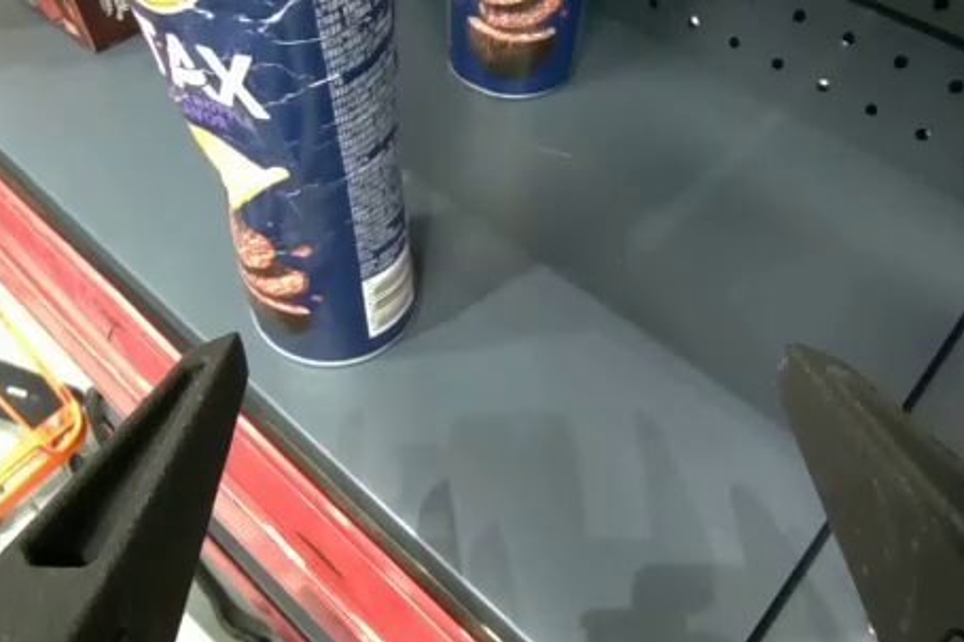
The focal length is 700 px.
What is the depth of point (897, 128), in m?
0.322
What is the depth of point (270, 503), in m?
0.263
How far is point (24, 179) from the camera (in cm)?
31.6
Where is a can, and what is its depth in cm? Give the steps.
Location: (515, 34)
Opposite edges: (450, 48), (575, 48)
Span in the image = 575 - 450 = 125 px
Physical span: about 6.2 cm
Distance = focal length * physical span / span in the image = 700 * 6.2 / 125 = 34.7 cm
